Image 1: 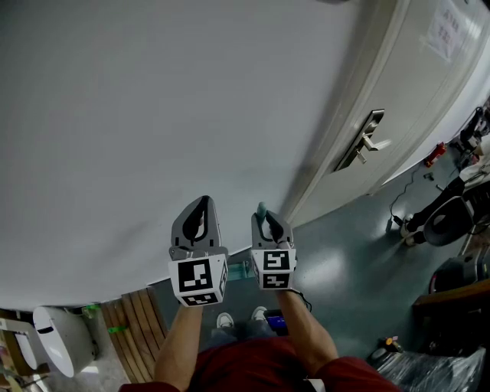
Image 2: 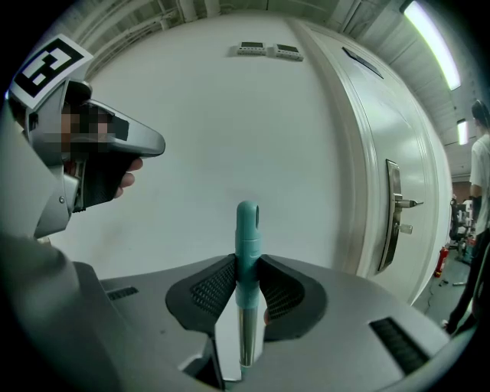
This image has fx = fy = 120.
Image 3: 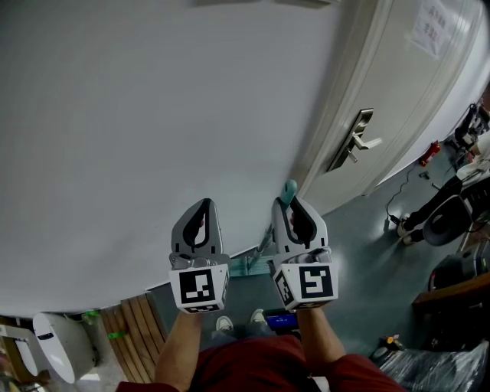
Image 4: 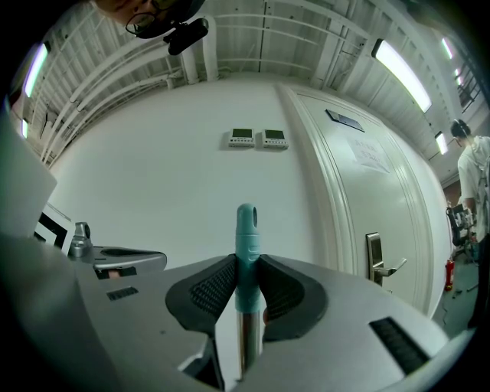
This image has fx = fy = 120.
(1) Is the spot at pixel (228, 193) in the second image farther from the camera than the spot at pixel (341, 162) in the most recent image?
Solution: No.
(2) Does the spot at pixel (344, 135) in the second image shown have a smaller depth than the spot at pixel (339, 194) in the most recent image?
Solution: Yes.
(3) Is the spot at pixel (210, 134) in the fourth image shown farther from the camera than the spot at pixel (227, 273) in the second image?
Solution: Yes.
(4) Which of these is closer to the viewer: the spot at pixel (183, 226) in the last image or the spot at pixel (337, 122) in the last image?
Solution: The spot at pixel (183, 226) in the last image.
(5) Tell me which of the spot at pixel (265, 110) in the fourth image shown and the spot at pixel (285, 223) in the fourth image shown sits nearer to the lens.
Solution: The spot at pixel (285, 223) in the fourth image shown.
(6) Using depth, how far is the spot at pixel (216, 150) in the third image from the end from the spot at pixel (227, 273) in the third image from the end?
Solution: About 188 millimeters.
